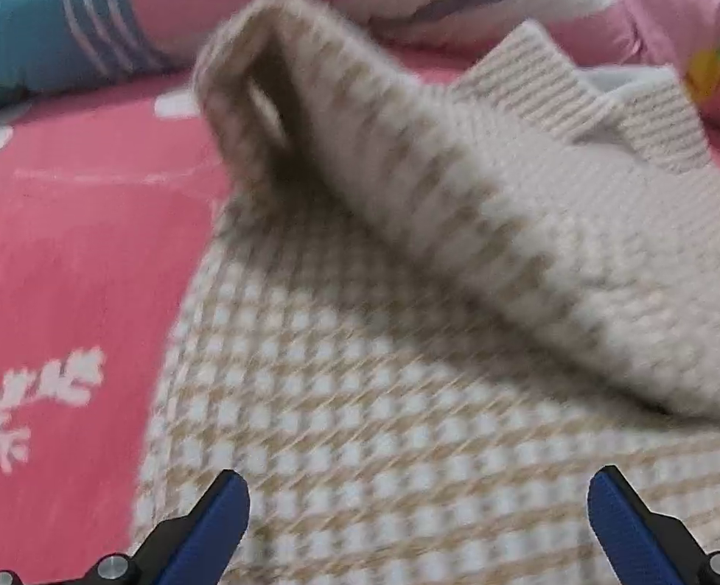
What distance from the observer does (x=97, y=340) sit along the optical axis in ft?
0.557

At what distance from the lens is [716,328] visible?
0.456ft

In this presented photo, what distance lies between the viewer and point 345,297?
0.562 feet

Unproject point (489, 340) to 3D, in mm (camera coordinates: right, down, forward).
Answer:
(46, 17, 156)

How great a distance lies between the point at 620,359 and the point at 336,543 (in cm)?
10.5

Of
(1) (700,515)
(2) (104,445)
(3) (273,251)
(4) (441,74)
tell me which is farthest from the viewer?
(4) (441,74)

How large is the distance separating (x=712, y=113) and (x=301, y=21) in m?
0.574

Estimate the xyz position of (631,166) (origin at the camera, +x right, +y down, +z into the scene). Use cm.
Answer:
(20.8, -10.6, 30.1)

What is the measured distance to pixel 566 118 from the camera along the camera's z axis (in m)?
0.335

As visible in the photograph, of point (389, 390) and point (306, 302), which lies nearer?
point (389, 390)

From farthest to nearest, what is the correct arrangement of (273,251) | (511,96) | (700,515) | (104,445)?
(511,96) → (273,251) → (104,445) → (700,515)

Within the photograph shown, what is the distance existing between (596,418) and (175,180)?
266 millimetres

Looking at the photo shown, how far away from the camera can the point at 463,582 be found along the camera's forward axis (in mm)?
98

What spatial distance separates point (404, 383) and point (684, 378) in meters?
0.098

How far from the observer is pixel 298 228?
0.199 metres

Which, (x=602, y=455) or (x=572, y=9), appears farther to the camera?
(x=572, y=9)

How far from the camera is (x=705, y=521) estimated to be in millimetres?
94

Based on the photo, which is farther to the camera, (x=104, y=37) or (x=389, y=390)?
(x=104, y=37)

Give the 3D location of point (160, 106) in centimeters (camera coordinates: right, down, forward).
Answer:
(-19.4, -18.1, 37.8)

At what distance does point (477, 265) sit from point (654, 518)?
0.092 metres

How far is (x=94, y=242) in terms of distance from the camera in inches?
8.48

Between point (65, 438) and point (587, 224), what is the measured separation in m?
0.238

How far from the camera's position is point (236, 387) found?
0.140 metres
